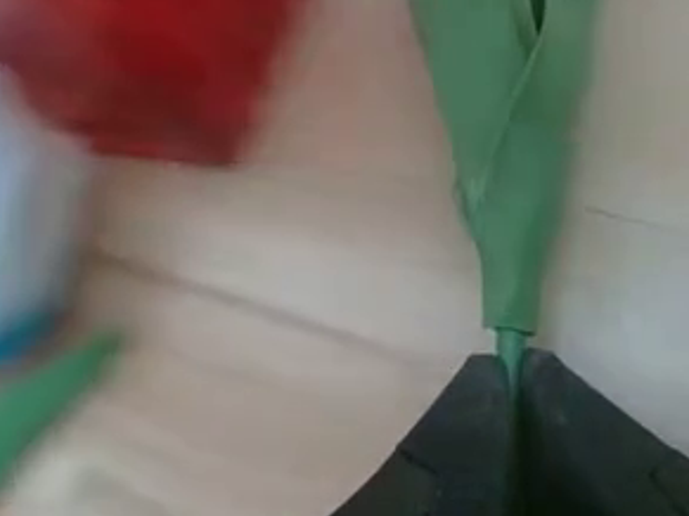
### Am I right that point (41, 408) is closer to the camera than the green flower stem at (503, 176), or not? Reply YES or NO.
NO

